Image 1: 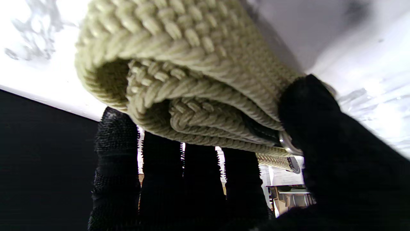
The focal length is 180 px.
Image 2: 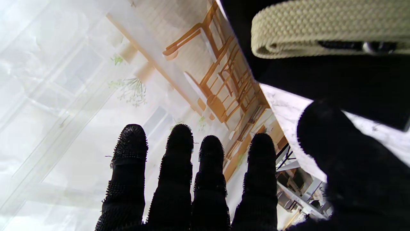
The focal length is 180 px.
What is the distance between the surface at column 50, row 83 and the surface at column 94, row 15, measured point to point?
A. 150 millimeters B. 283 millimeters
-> A
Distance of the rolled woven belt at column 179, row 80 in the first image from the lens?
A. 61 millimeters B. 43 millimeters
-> A
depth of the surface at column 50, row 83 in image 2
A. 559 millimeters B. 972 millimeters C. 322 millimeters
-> C
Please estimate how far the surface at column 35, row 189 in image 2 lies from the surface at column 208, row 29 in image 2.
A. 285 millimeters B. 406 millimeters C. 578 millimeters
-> C
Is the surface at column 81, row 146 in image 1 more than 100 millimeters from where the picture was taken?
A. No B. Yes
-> B
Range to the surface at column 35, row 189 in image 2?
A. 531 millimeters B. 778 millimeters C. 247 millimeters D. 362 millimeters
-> D
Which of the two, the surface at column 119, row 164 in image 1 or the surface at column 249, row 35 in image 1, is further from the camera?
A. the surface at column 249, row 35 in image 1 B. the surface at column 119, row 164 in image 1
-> B
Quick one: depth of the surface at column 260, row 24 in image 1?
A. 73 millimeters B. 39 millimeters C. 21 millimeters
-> A
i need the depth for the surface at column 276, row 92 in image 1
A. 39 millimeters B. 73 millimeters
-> B
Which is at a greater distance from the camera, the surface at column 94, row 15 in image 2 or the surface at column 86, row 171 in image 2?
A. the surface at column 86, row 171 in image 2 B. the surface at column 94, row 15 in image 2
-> A
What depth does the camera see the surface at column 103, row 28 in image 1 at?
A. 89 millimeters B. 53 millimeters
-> B
